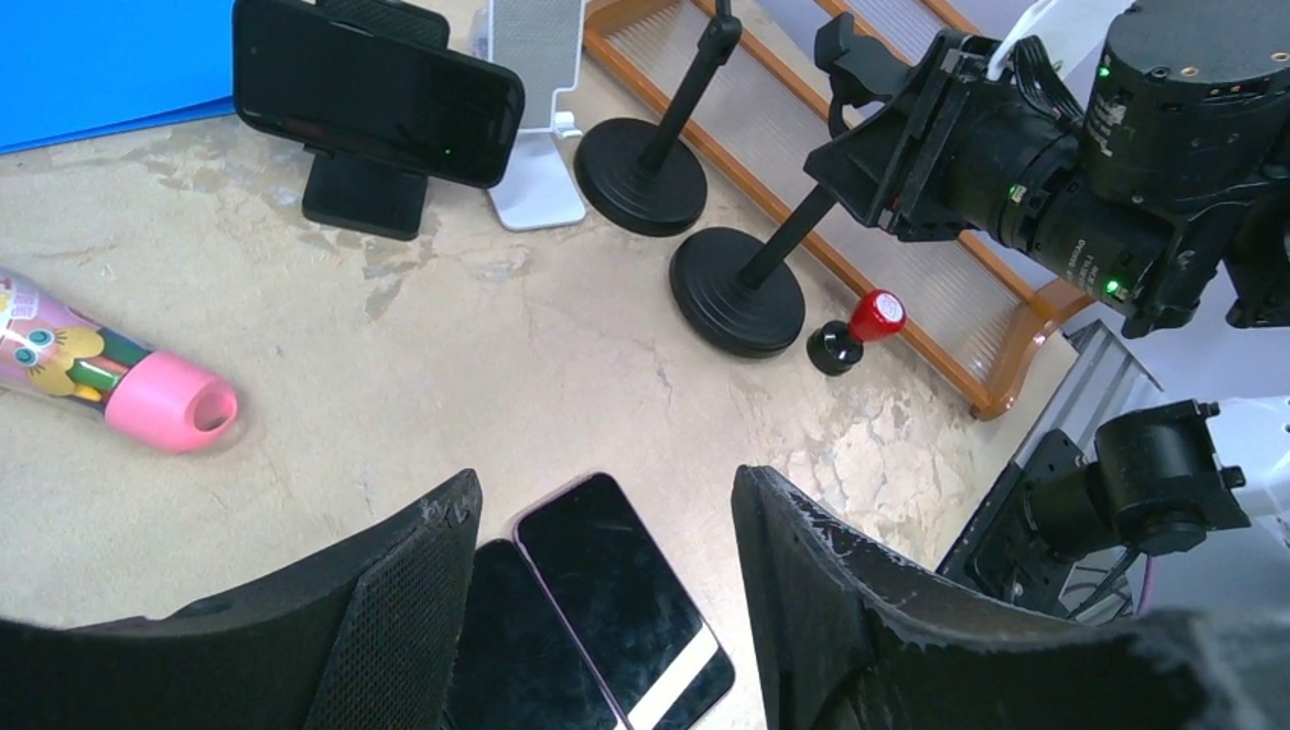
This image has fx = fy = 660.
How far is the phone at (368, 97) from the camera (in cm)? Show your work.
Physical span ≈ 6.9 cm
Edges: (354, 153), (384, 37)
Apparent span = √((384 − 354)² + (153 − 37)²) = 120 px
Distance = focal length × physical span ÷ apparent span = 660 × 6.9 ÷ 120 = 38.0 cm
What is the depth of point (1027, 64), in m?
0.299
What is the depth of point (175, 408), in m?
0.293
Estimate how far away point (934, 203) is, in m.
0.330
